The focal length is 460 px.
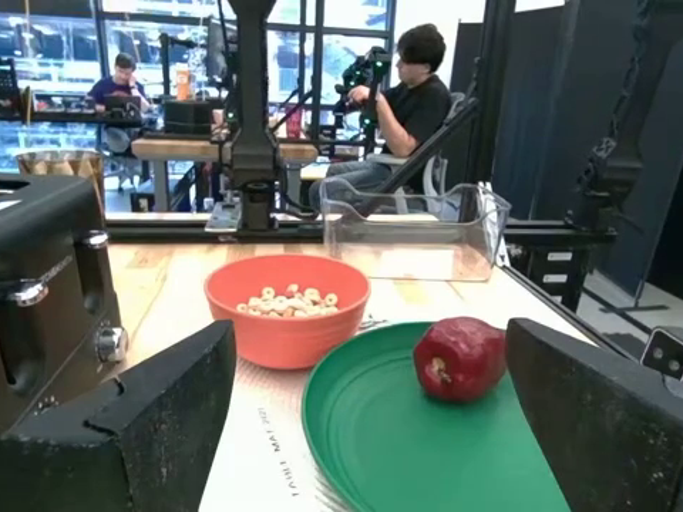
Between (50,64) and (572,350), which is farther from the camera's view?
(50,64)

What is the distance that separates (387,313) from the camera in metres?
0.547

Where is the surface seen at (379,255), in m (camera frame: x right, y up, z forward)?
(0.053, 0.001, 0.656)

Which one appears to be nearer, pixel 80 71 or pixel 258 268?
pixel 258 268

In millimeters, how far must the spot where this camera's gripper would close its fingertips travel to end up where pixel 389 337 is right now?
297

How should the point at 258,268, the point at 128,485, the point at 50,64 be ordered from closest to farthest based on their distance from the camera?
the point at 128,485 < the point at 258,268 < the point at 50,64

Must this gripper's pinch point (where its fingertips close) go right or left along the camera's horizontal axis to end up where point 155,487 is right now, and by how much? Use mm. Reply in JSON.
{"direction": "left", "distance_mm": 35}

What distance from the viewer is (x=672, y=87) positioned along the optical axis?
2.719 metres

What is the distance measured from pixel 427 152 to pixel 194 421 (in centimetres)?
71.1

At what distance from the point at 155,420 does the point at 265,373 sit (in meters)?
0.348

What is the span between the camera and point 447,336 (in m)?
0.356

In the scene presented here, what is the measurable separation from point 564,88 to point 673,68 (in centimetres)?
61.6

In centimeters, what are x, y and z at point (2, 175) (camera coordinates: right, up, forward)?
(-28.4, 6.7, 37.6)

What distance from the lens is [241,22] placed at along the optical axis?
62.3 centimetres

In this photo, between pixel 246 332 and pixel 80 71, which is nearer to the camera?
pixel 246 332

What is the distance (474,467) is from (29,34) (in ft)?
13.554

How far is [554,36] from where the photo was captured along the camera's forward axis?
3.196m

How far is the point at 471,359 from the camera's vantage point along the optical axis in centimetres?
34.5

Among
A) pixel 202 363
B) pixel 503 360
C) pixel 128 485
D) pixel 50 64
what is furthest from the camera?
pixel 50 64

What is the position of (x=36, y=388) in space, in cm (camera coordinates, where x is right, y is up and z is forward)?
(-17.8, -7.8, 26.1)

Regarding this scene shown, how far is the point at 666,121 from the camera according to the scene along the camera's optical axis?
277.8cm

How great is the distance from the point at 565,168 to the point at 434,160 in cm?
278.5

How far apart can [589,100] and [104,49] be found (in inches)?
134.24

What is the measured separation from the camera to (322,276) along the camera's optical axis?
48.3cm

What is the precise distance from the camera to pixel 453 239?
2.151 feet

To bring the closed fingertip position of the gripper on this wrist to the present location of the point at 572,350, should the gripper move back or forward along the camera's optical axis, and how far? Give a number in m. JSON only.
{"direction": "back", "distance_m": 0.024}

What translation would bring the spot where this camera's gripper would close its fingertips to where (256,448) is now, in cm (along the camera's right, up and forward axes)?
(-6.7, -11.5, 21.0)
